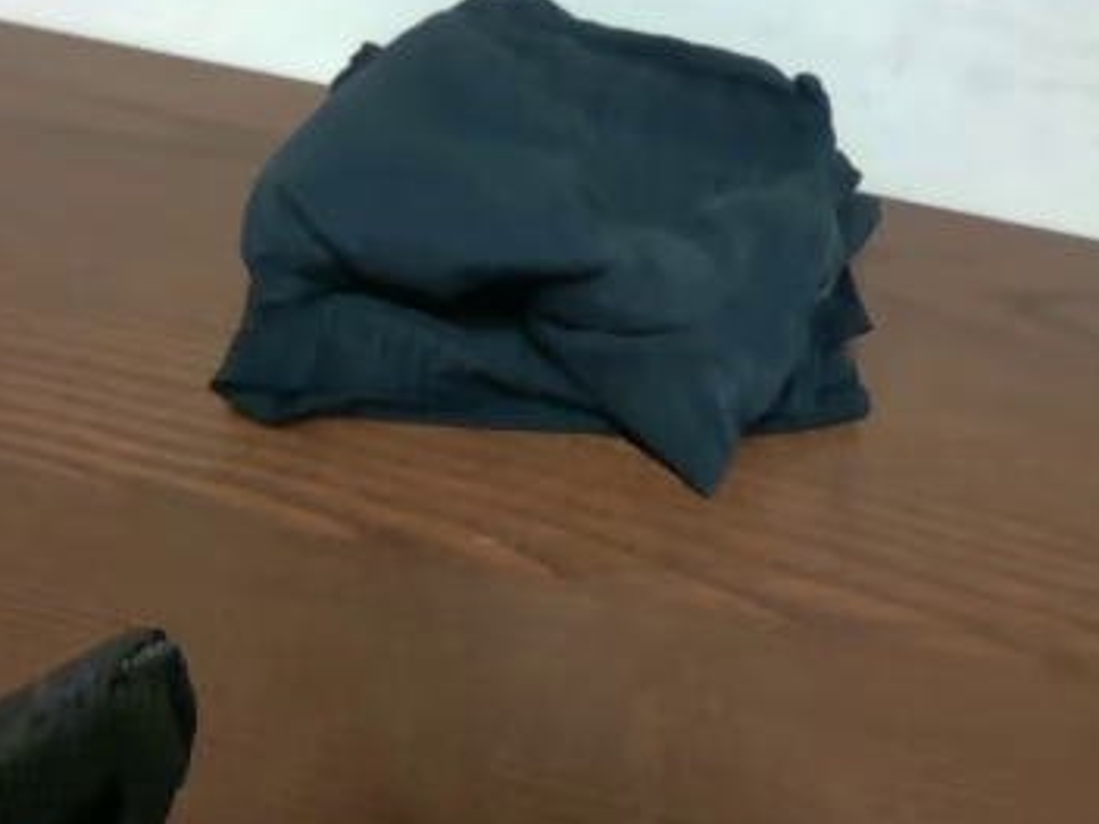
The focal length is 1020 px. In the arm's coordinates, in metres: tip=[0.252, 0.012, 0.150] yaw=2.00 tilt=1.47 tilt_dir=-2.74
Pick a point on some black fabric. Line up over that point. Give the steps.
Black fabric: at (563, 216)
Spot straight below the gripper: below the picture
Gap right in the picture ≈ -0.021 m
Gap up in the picture ≈ 0.249 m
Picture right, in the arm's axes = (cos(yaw), sin(yaw)) = (cos(2.00), sin(2.00)) = (-0.416, 0.909)
Picture up, in the arm's axes = (-sin(yaw), cos(yaw)) = (-0.909, -0.416)
Move = gap right × picture right + gap up × picture up = -0.021 × (-0.416, 0.909) + 0.249 × (-0.909, -0.416) = (-0.218, -0.123) m
New position = tip + move = (0.252, 0.012) + (-0.218, -0.123) = (0.034, -0.111) m
Length of the move = √((-0.218)² + (-0.123)²) = 0.250 m
Already lined up (within 0.02 m)? 0.250 ≥ 0.02, so no
